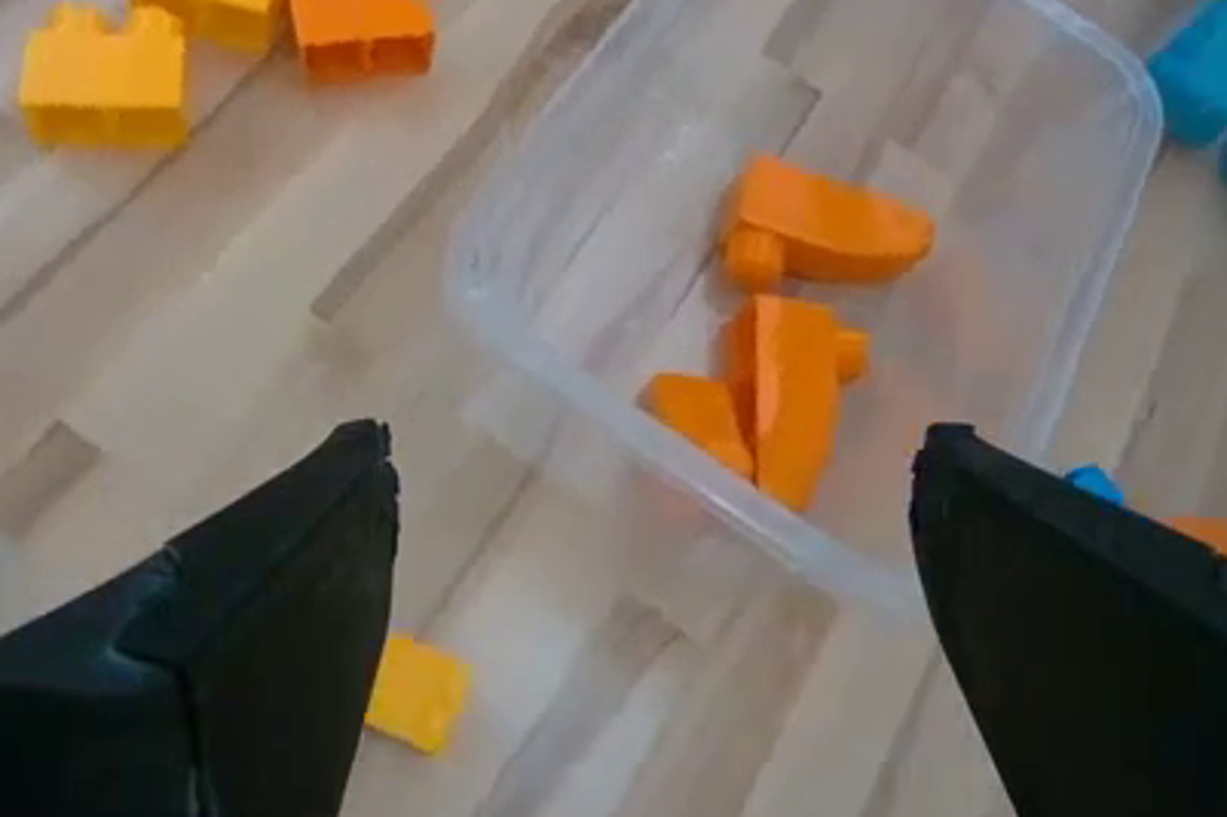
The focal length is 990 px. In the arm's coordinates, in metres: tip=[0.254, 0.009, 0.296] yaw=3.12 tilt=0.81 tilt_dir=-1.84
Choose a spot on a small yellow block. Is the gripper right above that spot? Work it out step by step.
Small yellow block: pixel (420, 686)
Going straight down, the gripper lands at: (405, 669)
Error right in the picture ≈ 0.003 m
Error up in the picture ≈ -0.008 m
Picture right, in the arm's axes = (cos(yaw), sin(yaw)) = (cos(3.12), sin(3.12)) = (-1.000, 0.022)
Picture up, in the arm's axes = (-sin(yaw), cos(yaw)) = (-0.022, -1.000)
Move = error right · picture right + error up · picture up = 0.003 · (-1.000, 0.022) + (-0.008) · (-0.022, -1.000) = (-0.003, 0.008) m
Goal = tip + move = (0.254, 0.009) + (-0.003, 0.008) = (0.251, 0.017) m
Distance to move = √((-0.003)² + 0.008²) = 0.009 m
Lined up (within 0.02 m)? 0.009 < 0.02, so yes
